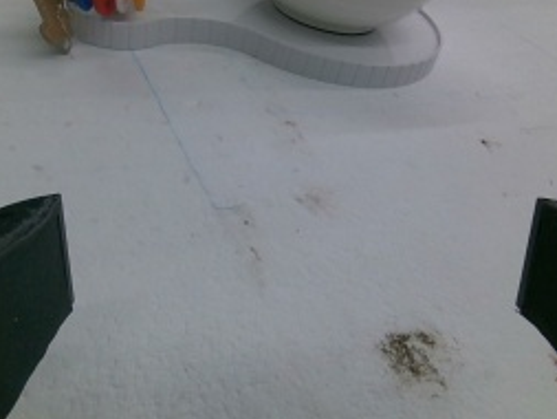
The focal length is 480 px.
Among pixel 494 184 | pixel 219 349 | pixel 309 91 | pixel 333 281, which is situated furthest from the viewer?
pixel 309 91

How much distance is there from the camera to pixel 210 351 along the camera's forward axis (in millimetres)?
149

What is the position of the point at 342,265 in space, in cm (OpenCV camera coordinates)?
(2.4, 2.1, 18.7)

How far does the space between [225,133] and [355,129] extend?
73mm

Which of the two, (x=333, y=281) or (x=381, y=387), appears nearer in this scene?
(x=381, y=387)

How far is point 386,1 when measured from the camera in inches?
10.53

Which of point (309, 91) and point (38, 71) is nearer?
point (38, 71)

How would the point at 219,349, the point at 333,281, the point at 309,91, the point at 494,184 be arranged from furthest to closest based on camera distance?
the point at 309,91, the point at 494,184, the point at 333,281, the point at 219,349

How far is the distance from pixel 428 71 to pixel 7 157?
0.26m

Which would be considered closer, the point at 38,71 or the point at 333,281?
the point at 333,281

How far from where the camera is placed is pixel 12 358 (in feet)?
0.23

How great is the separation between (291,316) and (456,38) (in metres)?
0.31

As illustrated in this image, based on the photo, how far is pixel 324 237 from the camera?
0.640ft

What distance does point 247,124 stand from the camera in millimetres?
237

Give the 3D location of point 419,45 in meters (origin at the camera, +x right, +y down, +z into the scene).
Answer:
(0.095, -0.112, 0.326)

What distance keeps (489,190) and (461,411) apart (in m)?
0.12

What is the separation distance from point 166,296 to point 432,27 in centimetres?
29.7

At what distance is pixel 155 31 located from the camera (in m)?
0.27

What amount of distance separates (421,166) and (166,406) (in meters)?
0.17

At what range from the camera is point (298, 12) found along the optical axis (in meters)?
0.29

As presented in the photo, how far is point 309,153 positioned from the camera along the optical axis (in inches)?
9.15

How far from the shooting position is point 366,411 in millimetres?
148

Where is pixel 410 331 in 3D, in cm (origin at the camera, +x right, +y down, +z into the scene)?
(4.6, 4.3, 17.3)
